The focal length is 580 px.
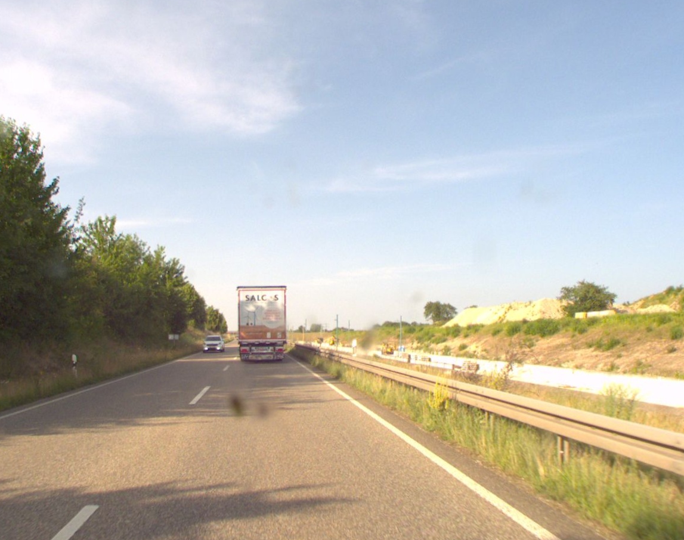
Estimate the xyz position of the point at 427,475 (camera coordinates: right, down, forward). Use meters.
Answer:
(0.88, 2.19, 6.24)

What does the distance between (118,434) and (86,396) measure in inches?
272

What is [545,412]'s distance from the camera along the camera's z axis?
6586 millimetres

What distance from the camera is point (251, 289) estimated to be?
96.5ft

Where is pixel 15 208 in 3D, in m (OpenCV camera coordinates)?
(-13.37, -2.53, 22.18)

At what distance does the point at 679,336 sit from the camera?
68.7m

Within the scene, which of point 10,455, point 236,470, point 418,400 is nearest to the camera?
point 236,470

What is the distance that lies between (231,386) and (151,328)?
3436 cm

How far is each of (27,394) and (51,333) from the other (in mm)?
14407

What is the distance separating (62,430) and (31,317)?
14320 millimetres

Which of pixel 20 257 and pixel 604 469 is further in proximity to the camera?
pixel 20 257

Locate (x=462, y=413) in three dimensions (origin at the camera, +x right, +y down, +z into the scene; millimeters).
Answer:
(1652, 2051, 8482)

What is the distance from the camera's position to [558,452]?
6442mm

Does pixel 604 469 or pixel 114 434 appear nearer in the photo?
pixel 604 469

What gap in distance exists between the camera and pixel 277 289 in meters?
29.6

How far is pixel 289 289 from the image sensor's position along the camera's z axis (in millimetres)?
29976

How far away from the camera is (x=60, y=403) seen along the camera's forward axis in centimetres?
1283

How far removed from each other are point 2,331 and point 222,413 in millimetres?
14954

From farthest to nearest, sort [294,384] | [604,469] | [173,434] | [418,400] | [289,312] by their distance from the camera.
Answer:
1. [289,312]
2. [294,384]
3. [418,400]
4. [173,434]
5. [604,469]

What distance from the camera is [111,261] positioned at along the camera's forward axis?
43560 mm

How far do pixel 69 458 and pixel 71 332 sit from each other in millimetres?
23922

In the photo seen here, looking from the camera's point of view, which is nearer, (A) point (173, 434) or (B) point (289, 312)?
(A) point (173, 434)

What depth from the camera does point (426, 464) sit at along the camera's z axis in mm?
6737
